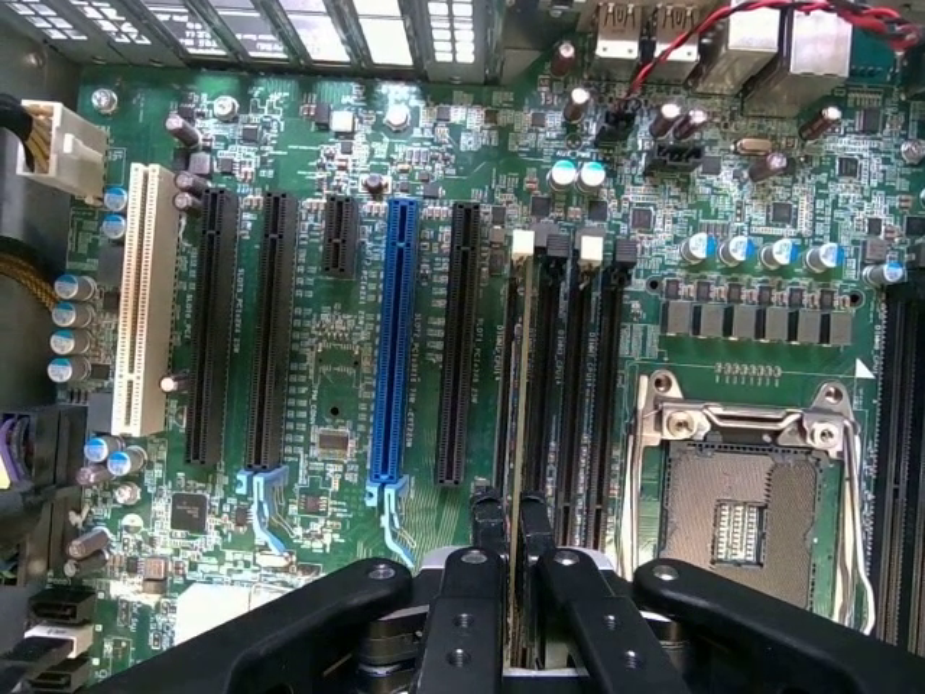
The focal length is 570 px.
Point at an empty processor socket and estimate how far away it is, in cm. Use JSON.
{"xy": [739, 508], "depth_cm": 18.4}
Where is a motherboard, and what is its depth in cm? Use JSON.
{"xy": [331, 376], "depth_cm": 19.0}
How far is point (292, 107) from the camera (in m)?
0.190
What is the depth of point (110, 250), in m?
0.188
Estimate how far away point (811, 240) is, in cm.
18.6
